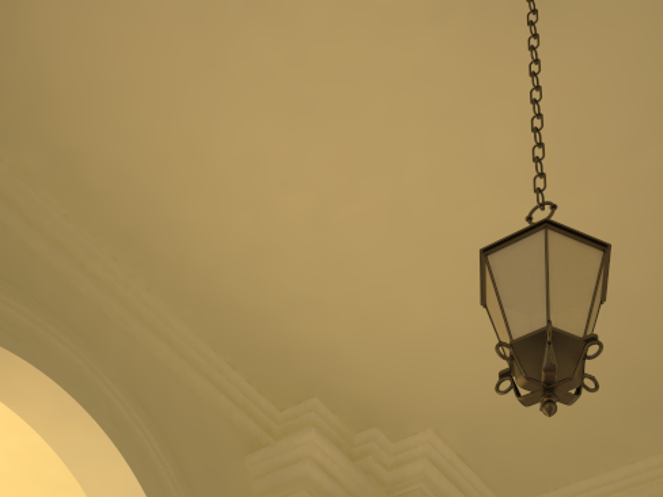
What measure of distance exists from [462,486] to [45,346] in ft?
10.2

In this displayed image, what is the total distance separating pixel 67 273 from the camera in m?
6.74

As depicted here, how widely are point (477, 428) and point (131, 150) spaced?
114 inches

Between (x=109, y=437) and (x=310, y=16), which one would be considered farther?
(x=109, y=437)

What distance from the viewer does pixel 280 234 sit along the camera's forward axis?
674 centimetres

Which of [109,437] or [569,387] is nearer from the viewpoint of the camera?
[569,387]

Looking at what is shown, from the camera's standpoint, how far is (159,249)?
6.88 m

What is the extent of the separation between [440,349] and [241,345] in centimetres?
122

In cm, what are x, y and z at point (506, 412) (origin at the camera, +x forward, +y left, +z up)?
(758, -112, -103)

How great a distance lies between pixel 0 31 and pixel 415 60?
6.54 ft

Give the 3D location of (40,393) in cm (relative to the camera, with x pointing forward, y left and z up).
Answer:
(623, 154, -75)

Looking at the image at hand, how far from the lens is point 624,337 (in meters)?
7.07

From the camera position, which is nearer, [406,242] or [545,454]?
[406,242]

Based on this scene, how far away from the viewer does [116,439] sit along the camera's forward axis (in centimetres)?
636

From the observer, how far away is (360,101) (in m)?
6.15

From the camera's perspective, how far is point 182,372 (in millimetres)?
7222

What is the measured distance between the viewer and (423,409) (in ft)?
25.0

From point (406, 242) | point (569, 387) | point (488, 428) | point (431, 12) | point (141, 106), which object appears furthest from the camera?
point (488, 428)

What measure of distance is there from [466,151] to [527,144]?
31 cm

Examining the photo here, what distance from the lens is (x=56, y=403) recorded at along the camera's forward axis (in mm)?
6273

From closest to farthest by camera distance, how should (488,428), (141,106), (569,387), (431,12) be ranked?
(569,387) < (431,12) < (141,106) < (488,428)

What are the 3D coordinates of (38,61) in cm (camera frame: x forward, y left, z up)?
(613, 144, 89)

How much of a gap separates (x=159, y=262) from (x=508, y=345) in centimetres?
342
